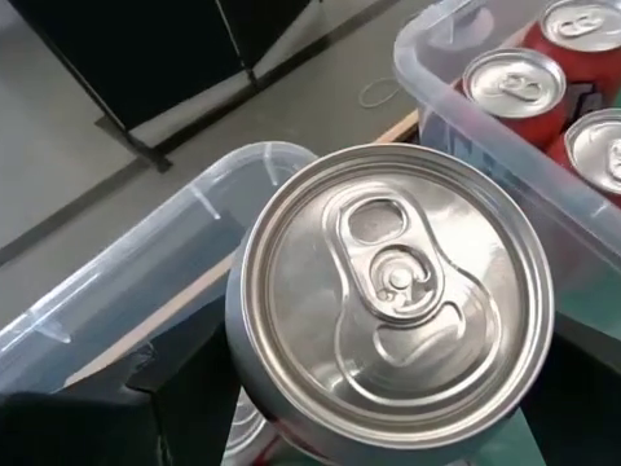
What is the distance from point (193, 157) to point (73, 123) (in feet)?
1.852

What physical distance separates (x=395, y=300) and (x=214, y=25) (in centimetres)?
148.3

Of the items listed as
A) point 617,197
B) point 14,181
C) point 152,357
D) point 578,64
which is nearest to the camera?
point 152,357

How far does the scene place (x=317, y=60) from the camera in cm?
162.5

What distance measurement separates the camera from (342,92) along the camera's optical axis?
152.6 cm

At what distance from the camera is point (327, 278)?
81 mm

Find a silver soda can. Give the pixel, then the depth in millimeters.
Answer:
(393, 277), 80 millimeters

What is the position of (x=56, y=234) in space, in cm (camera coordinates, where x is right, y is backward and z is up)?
(-85.3, -145.9, -0.7)

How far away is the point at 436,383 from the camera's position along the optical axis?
0.241 feet

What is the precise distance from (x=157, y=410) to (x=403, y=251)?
5.1 centimetres

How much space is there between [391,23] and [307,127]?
0.594m

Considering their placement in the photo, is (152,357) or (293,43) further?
(293,43)

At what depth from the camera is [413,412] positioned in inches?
2.84

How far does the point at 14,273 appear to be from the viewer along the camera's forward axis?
1.416 meters

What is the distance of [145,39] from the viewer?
4.126ft

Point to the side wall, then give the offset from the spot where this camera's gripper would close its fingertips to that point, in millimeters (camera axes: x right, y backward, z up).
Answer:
[243, 376], offset (-30, 27, -7)

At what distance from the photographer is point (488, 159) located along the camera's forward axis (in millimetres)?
198

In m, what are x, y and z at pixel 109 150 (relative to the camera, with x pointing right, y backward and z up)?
(-0.732, -1.578, 0.300)

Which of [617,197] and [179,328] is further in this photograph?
[617,197]
